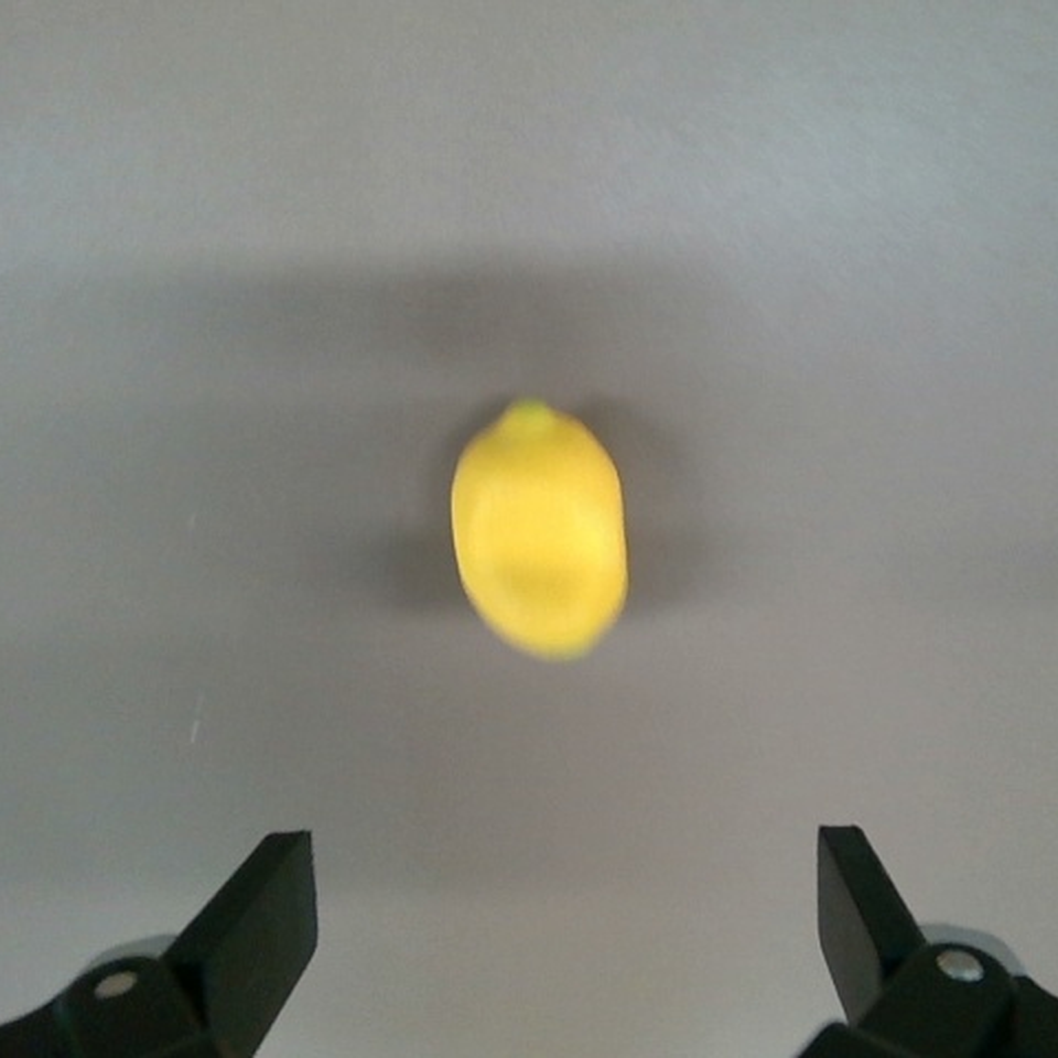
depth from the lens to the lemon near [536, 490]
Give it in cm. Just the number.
28.2
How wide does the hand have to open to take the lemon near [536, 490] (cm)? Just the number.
5.8
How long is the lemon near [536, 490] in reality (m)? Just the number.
0.093
